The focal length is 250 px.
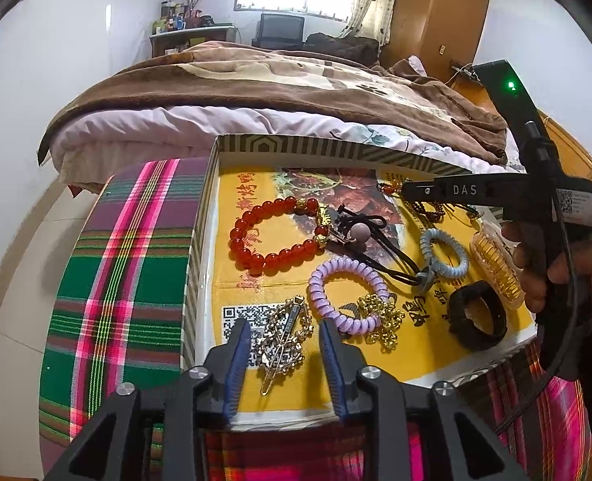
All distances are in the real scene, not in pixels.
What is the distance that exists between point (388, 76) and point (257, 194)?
5.968ft

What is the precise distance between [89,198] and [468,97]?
8.434ft

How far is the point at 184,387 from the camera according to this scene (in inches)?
2.51

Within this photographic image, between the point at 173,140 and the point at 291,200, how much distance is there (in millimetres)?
387

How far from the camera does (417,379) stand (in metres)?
0.12

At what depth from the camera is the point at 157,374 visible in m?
0.11

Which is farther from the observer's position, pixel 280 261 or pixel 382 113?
pixel 382 113

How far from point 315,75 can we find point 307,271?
953 millimetres

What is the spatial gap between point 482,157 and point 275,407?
0.94m

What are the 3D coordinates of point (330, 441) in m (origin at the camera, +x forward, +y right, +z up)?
(0.098, 0.019, -0.104)

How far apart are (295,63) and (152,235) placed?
971mm

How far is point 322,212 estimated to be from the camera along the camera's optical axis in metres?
0.19

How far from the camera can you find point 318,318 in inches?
5.61

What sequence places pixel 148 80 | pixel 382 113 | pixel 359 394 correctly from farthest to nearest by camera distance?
pixel 382 113
pixel 148 80
pixel 359 394

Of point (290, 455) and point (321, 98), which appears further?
point (321, 98)

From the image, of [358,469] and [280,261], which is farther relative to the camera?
[280,261]

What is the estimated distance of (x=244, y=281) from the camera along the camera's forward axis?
15.4 cm

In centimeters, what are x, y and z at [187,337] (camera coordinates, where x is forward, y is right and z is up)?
(9.8, -4.8, -4.3)

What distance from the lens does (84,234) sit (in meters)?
0.16

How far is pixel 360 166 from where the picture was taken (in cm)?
26.3

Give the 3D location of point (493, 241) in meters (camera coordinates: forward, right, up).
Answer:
(0.180, 0.186, 0.004)

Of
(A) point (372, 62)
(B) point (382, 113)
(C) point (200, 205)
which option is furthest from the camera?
(A) point (372, 62)

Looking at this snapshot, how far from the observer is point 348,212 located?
0.20m
